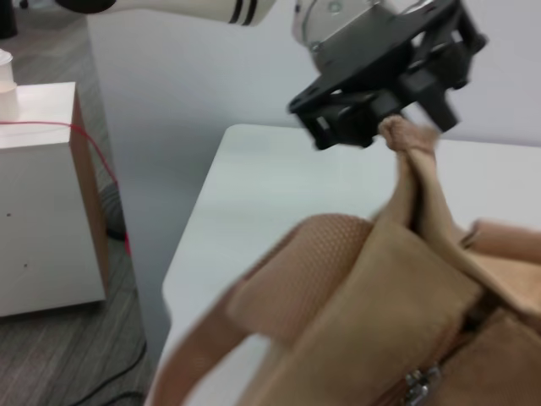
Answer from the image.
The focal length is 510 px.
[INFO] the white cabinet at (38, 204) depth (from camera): 127cm.
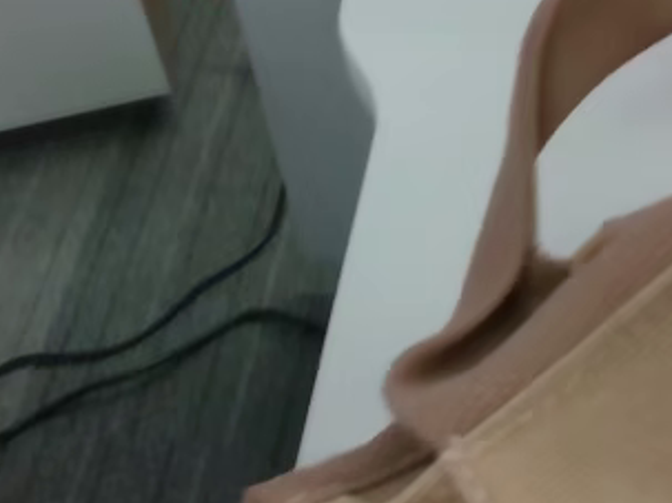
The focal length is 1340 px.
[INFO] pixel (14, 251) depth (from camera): 151cm.
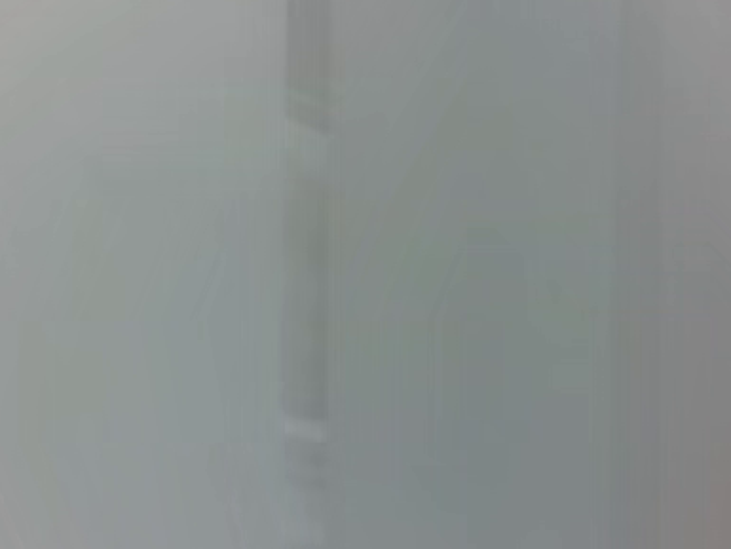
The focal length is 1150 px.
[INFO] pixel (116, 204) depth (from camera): 91cm.
